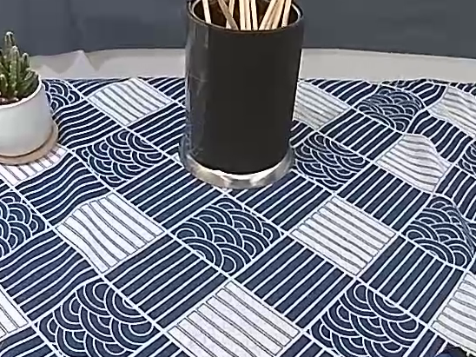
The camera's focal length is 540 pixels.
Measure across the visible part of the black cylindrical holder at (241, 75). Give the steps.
Real size: about 10.0 cm
Edges: (186, 90), (294, 99)
Apparent size = sqrt((294 - 186)^2 + (99 - 90)^2) = 108 px
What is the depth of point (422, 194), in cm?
52.3
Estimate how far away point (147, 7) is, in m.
0.67
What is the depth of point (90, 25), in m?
0.68
